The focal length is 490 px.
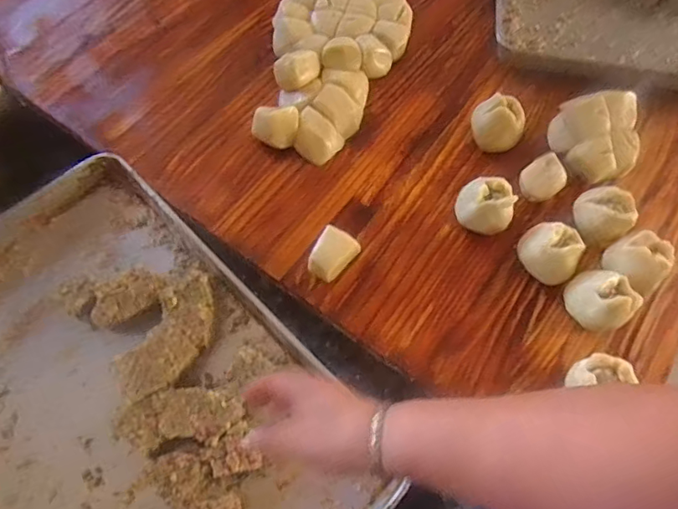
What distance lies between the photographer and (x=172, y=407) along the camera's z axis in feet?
1.831

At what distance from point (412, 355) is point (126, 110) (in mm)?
567

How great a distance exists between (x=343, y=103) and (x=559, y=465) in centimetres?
57.9

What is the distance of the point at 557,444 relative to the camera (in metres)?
0.301

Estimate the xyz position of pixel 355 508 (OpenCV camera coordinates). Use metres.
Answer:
(0.019, 0.290, 0.563)

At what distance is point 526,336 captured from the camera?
0.615 m

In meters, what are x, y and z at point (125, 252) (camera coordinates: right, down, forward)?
(-0.299, -0.003, 0.692)

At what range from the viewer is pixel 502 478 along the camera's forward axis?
0.323m

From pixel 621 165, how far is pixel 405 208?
0.308m

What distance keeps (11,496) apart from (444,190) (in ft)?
2.161

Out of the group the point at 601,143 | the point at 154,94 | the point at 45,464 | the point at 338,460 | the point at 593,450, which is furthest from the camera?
the point at 154,94

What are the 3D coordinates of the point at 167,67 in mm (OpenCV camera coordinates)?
(-278, -304, 802)

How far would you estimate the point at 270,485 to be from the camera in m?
0.576

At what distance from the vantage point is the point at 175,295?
613mm

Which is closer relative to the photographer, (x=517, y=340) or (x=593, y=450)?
(x=593, y=450)

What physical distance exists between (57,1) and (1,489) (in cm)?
77.1

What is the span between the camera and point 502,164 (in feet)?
2.428

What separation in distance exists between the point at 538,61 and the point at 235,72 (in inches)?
19.06

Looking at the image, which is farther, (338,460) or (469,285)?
(469,285)

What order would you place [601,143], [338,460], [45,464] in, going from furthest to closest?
[601,143]
[45,464]
[338,460]

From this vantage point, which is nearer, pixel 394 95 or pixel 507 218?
pixel 507 218

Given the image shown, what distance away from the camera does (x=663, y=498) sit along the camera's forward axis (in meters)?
0.272

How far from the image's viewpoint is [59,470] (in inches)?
22.76
